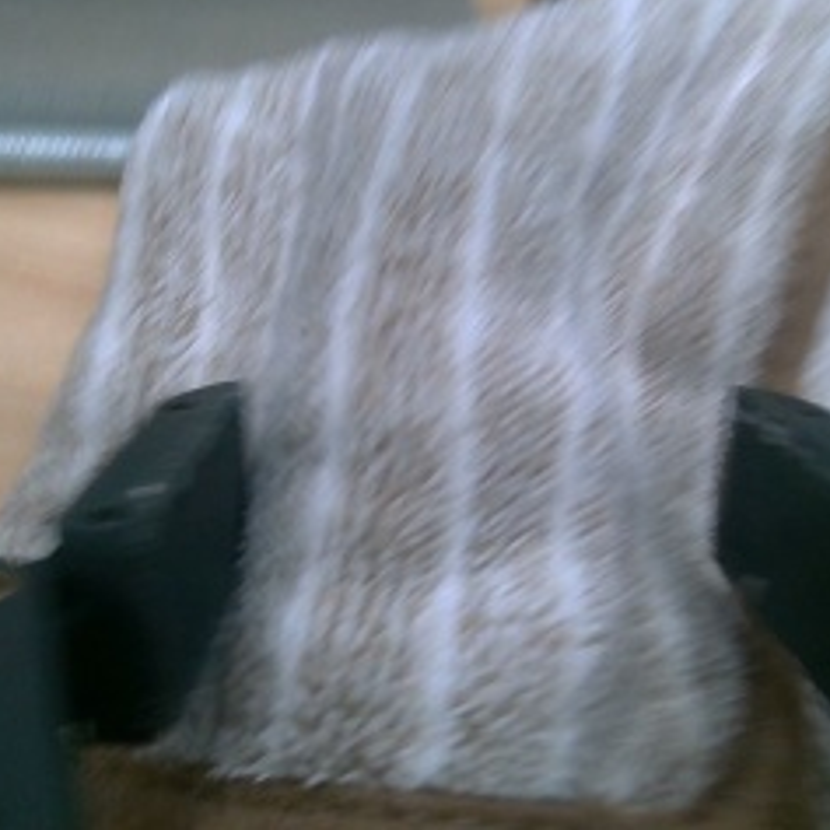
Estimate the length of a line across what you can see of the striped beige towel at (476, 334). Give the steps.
Physical size ≈ 10.9 cm
Opposite edges: (327, 46), (710, 783)
Size in the image = √((710 − 327)² + (783 − 46)²) = 831 px
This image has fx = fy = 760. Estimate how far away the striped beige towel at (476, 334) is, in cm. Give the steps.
Depth = focal length × physical size / size in the image = 760 × 10.9 / 831 = 10.0 cm
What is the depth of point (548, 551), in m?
0.089
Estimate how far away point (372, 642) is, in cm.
8.5
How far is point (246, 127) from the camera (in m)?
0.110
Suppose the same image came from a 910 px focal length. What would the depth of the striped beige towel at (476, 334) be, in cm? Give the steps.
Depth = focal length × physical size / size in the image = 910 × 10.9 / 831 = 11.9 cm
